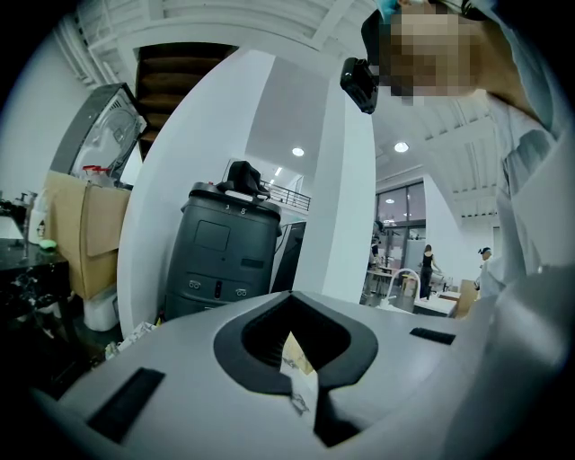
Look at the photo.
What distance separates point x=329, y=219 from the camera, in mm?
Around 498 millimeters.
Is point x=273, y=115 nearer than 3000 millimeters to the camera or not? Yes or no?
No.
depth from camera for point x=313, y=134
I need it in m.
Around 4.194 meters.
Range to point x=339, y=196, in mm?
Around 472 millimeters.
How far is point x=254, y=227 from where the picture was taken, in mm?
Around 676 millimeters.
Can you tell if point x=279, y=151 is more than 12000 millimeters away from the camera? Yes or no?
No.
